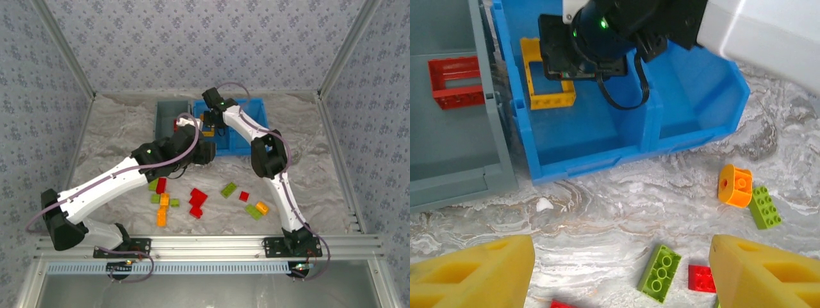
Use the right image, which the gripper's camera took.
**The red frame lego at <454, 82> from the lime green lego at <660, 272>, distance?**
389 millimeters

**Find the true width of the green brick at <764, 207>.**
39 millimeters

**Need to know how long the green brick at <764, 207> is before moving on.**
63 millimeters

